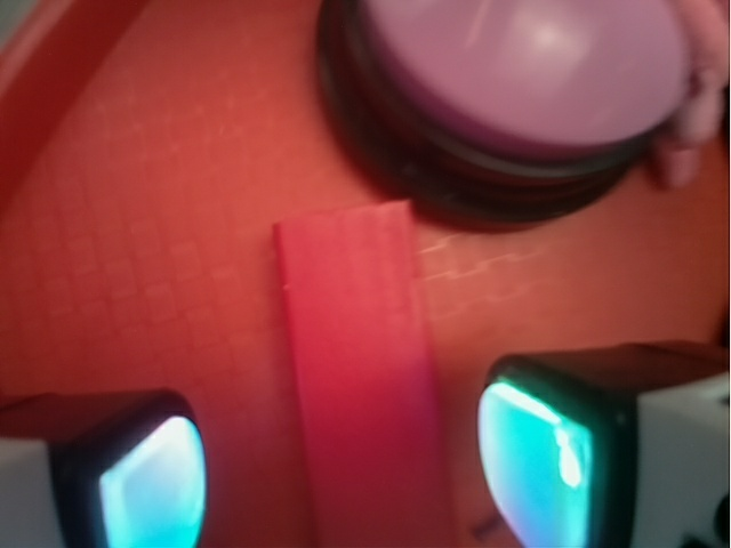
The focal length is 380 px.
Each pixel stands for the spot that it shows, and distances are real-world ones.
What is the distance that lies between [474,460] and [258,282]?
0.220 ft

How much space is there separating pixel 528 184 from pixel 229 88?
0.075 metres

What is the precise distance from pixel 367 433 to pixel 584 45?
8.3 cm

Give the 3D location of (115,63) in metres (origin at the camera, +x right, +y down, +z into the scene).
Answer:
(-0.060, -0.056, 0.091)

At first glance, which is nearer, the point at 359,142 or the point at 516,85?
the point at 516,85

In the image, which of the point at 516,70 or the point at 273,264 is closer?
the point at 516,70

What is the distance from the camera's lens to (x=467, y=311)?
92 millimetres

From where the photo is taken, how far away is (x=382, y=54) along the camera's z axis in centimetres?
6.6

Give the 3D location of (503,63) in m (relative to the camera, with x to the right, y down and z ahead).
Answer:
(0.027, -0.037, 0.063)

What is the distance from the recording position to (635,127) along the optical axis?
2.51 inches

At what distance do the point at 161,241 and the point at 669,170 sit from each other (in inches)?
5.13

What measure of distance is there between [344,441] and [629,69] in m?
0.089

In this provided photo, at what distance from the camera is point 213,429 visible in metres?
0.085

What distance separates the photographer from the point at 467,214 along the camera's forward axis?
0.086m

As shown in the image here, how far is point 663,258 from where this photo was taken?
3.85 inches

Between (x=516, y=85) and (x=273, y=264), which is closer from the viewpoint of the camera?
(x=516, y=85)

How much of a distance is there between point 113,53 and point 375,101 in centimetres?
7.2

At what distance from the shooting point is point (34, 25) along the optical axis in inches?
2.95

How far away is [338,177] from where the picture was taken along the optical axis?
93mm

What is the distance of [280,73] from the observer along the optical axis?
94mm

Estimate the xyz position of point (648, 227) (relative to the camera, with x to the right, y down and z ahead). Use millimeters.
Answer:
(83, -14, 98)
